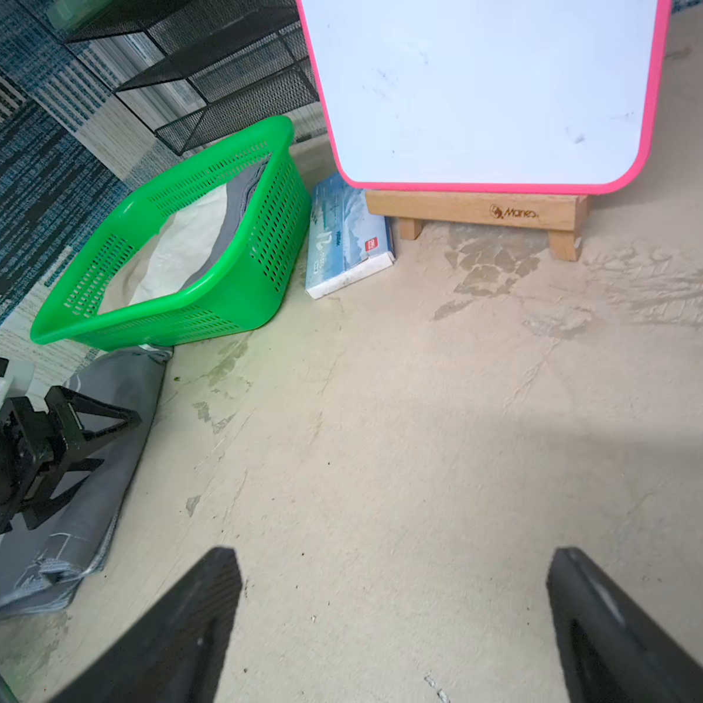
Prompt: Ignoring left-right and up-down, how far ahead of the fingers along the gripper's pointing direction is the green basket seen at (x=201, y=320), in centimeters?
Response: around 31.7 centimeters

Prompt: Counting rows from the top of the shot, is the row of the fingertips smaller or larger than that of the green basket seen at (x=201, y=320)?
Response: larger

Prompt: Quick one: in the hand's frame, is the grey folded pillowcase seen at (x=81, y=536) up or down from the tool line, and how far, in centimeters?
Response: down 22.7 centimeters

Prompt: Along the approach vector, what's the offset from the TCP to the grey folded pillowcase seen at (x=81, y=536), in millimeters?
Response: around 195 millimeters

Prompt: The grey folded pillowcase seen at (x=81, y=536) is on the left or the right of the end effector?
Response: left

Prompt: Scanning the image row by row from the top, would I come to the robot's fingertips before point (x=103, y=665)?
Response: yes

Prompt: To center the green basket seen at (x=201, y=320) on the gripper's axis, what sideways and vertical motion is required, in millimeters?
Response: left 202 millimeters / down 72 millimeters

